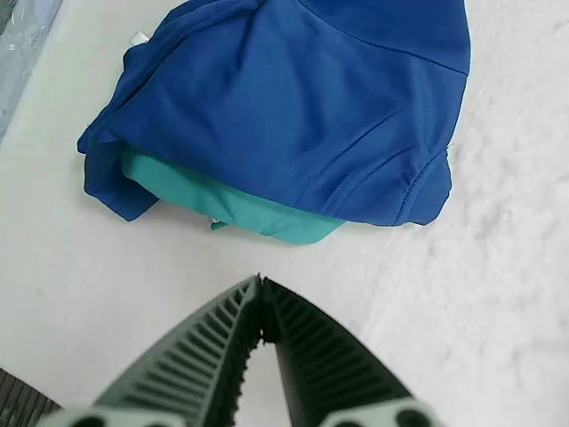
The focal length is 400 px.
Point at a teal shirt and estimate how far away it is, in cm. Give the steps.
Pixel: (258, 213)
Endpoints: (122, 171), (320, 239)
Apparent size = sqrt((320 - 122)**2 + (239 - 171)**2) = 209 px
True size ~ 13.7 cm
Distance = focal length * true size / apparent size = 400 * 13.7 / 209 = 26.2 cm
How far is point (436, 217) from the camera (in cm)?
25.9
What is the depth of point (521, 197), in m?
0.262
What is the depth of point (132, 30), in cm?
34.5
